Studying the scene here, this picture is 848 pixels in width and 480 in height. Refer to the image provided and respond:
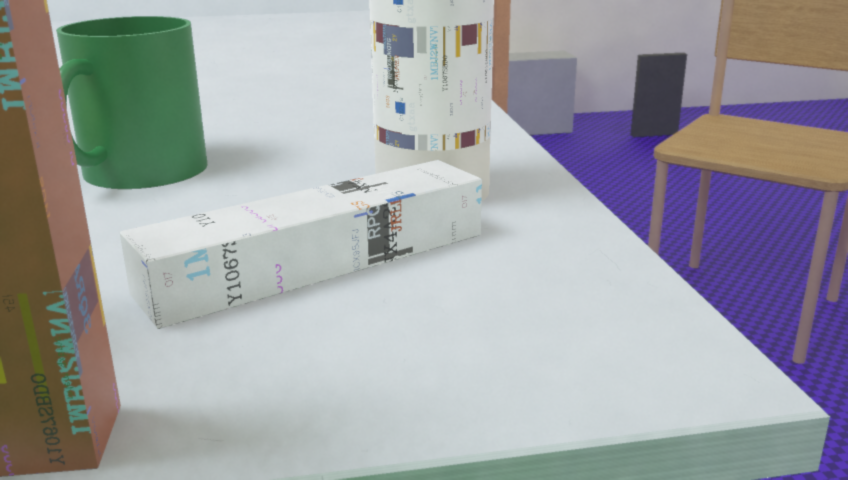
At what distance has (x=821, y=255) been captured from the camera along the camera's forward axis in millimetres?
1868

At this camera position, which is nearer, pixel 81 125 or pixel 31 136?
pixel 31 136

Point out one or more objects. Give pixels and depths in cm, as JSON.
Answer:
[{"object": "mug", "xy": [133, 100], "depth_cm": 54.7}]

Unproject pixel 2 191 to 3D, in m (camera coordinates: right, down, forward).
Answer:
(-0.129, -0.015, 0.255)

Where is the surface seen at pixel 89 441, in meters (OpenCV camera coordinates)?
(-0.117, 0.071, 0.293)

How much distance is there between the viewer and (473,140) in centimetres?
51.8

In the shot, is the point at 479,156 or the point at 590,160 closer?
the point at 479,156

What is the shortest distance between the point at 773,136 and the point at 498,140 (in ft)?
5.445

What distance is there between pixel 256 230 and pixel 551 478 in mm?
186

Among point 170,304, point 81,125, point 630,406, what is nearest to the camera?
point 630,406

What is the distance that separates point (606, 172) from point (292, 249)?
2.967 metres

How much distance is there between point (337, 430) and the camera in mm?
319

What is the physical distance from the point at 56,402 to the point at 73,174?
0.078 meters

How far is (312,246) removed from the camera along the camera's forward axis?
1.394 ft

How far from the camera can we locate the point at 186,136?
578mm

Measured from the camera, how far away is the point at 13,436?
11.37 inches

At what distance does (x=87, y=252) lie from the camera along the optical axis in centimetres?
30.0

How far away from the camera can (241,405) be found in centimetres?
33.4
